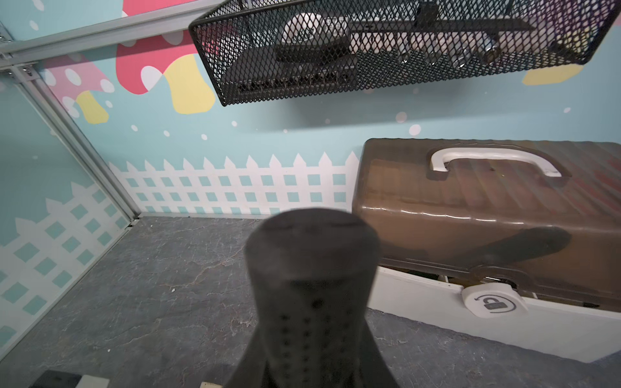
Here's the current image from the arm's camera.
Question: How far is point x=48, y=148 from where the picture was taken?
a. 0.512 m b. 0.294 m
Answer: a

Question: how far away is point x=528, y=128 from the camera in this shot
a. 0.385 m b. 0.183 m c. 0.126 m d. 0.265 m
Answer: a

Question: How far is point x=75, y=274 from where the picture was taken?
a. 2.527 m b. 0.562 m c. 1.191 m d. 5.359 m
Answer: b

